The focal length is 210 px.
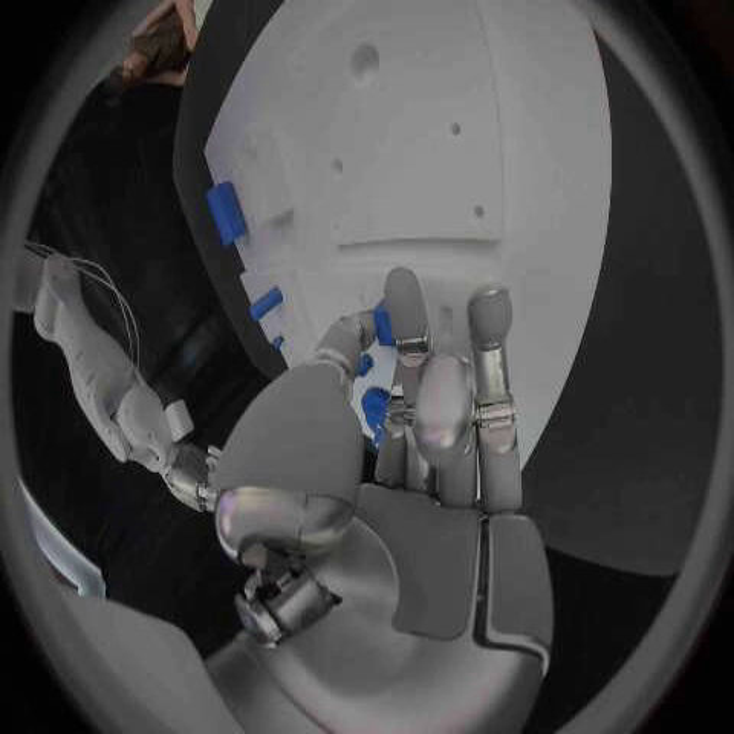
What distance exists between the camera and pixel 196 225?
33.2 cm

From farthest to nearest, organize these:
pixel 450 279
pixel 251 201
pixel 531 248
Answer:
pixel 251 201
pixel 450 279
pixel 531 248

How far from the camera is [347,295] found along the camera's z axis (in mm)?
151

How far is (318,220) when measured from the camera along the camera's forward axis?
130 millimetres

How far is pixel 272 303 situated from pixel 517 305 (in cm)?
21.2

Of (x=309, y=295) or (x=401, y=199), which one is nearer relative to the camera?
(x=401, y=199)

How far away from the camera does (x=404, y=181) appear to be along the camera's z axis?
8.5 centimetres

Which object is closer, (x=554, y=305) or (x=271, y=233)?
(x=554, y=305)

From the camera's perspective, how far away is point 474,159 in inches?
2.46

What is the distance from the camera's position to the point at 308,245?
0.488ft

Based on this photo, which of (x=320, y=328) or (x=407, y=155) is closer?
(x=407, y=155)

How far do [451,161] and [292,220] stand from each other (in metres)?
0.125

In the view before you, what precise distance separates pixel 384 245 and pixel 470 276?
4.9cm

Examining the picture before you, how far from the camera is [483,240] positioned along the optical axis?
0.081 m

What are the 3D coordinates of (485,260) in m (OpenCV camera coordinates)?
(0.054, -0.039, 0.084)

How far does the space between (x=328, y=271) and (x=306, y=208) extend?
0.135 feet

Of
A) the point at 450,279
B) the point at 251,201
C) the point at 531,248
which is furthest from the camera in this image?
the point at 251,201

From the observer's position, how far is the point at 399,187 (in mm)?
87

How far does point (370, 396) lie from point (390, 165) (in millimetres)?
163

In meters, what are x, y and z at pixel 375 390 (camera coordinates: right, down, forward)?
(0.005, 0.020, 0.208)

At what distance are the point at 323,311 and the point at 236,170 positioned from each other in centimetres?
15.9

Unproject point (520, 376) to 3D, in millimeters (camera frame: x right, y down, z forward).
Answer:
(89, 5, 105)

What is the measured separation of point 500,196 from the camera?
6.4 centimetres
